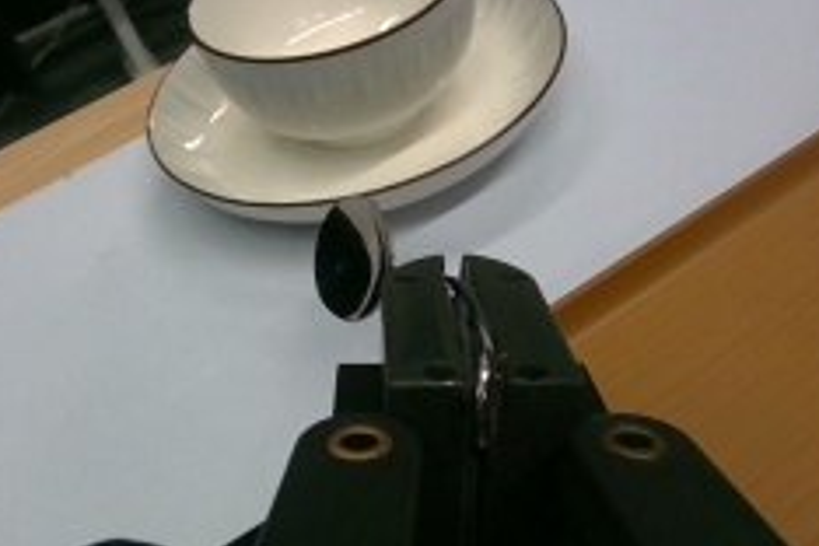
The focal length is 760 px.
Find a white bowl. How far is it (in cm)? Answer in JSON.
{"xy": [334, 12], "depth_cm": 34.0}
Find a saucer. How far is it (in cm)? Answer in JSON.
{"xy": [274, 180], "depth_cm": 31.7}
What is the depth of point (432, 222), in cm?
29.6
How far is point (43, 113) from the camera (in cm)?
166.6
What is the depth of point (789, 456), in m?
0.202
